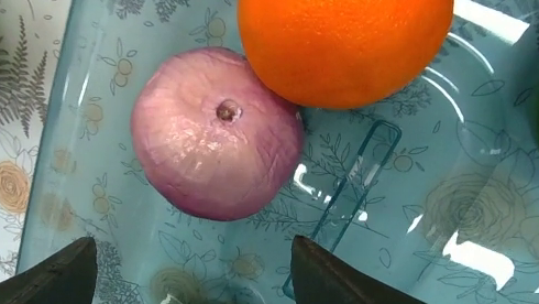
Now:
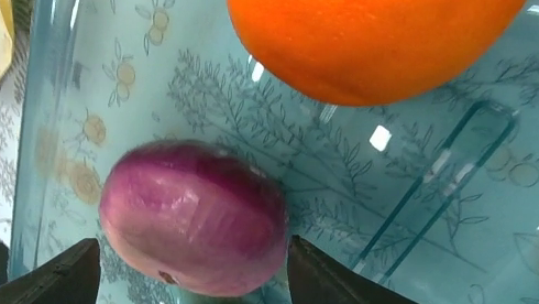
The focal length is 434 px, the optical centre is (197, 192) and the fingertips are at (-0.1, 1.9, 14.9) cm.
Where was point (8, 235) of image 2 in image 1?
out of view
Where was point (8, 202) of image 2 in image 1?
out of view
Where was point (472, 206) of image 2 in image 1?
[373, 190]
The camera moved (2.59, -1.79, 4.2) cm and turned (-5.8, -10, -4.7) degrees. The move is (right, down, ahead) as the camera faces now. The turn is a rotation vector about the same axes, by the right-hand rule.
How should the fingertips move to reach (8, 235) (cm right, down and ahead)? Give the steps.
Match in image 1: out of view, so can't triangulate
Depth ≈ 35.8 cm
Right of the camera = (x - centre x) · depth / focal length = (8 - 197) · 35.8 / 434 = -15.6 cm
Down from the camera = (y - centre y) · depth / focal length = (235 - 192) · 35.8 / 434 = 3.5 cm
From the fingertips = (right, down, depth) - fingertips = (-15.6, 3.5, 35.8) - (-0.1, 1.9, 14.9) = (-15.5, 1.6, 20.9) cm
Between the fingers? no
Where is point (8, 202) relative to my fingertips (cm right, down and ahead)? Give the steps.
Match in image 1: out of view, so can't triangulate
Depth ≈ 34.1 cm
Right of the camera ≈ -15.0 cm
Down from the camera ≈ 0.8 cm
From the fingertips = (right, down, depth) - fingertips = (-15.0, 0.8, 34.1) - (-0.1, 1.9, 14.9) = (-14.9, -1.1, 19.2) cm
Between the fingers? no
